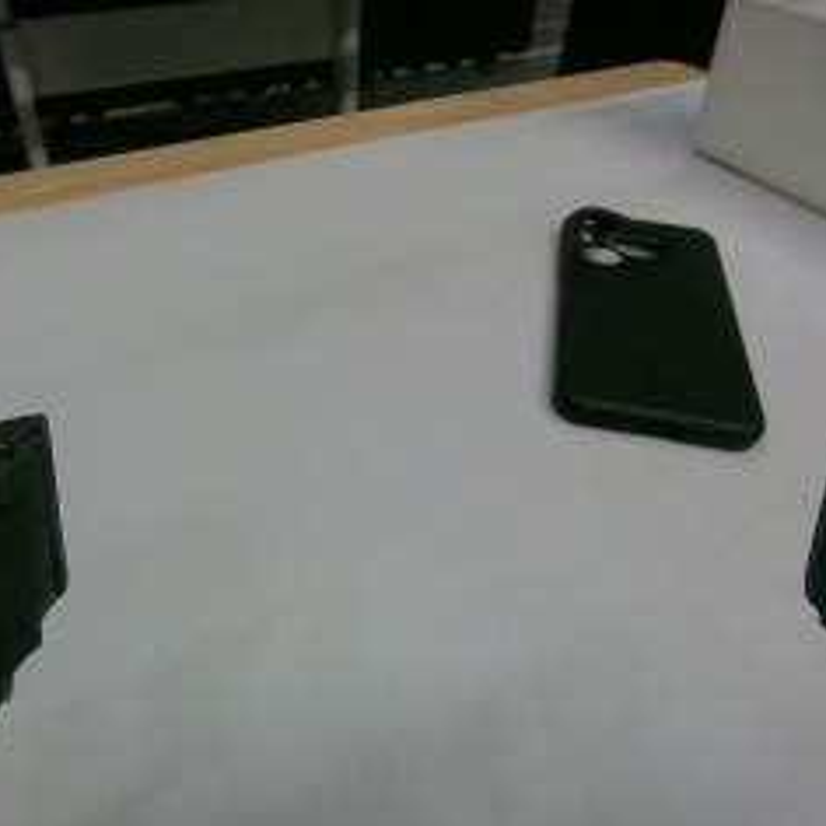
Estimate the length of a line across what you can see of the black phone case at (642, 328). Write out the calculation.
Physical size: about 7.8 cm
Edge pixels: (556, 324), (738, 334)
Size in pixels = sqrt((738 - 556)^2 + (334 - 324)^2) = 182 px
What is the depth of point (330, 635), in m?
0.214
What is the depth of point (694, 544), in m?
0.244
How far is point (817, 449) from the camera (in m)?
0.282
